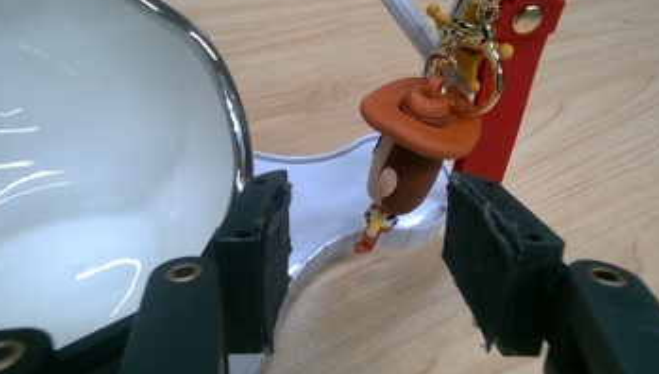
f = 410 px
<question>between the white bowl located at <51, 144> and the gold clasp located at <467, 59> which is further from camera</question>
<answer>The white bowl.</answer>
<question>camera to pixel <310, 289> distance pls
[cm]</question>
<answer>About 17.2 cm.</answer>
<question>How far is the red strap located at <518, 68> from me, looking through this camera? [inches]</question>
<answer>About 4.1 in.</answer>
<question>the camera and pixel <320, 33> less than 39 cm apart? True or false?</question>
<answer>True.</answer>
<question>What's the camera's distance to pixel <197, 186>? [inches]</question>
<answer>About 5.7 in.</answer>
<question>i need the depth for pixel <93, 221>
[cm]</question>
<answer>About 15.5 cm.</answer>
